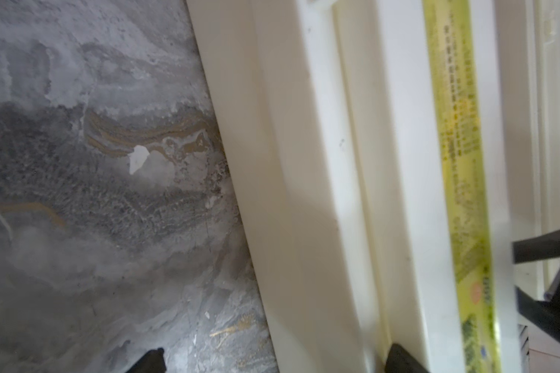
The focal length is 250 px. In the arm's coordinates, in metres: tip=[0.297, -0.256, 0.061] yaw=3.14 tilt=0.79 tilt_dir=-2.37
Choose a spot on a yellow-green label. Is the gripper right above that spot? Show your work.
Yellow-green label: pixel (447, 18)
Going straight down, the gripper lands at: (222, 320)
Offset right in the picture ≈ 0.034 m
Offset up in the picture ≈ 0.109 m
Picture right, in the arm's axes = (cos(yaw), sin(yaw)) = (cos(3.14), sin(3.14)) = (-1.000, 0.002)
Picture up, in the arm's axes = (-sin(yaw), cos(yaw)) = (-0.002, -1.000)
Move = offset right × picture right + offset up × picture up = 0.034 × (-1.000, 0.002) + 0.109 × (-0.002, -1.000) = (-0.034, -0.109) m
New position = tip + move = (0.297, -0.256) + (-0.034, -0.109) = (0.263, -0.365) m
Length of the move = √((-0.034)² + (-0.109)²) = 0.114 m
Lined up (within 0.02 m)? 0.114 ≥ 0.02, so no
